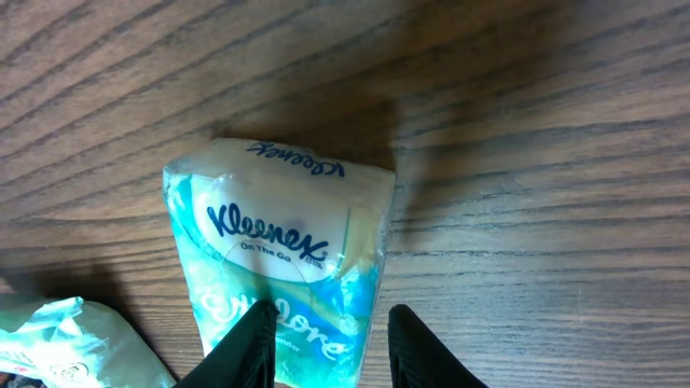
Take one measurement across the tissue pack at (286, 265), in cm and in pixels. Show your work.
True size ≈ 5.4 cm
Endpoints: (175, 242), (377, 284)
Size in the image = sqrt((377 - 175)^2 + (284 - 242)^2) = 206 px
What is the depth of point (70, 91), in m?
0.10
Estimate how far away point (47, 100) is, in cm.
10.2
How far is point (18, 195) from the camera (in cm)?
12.9
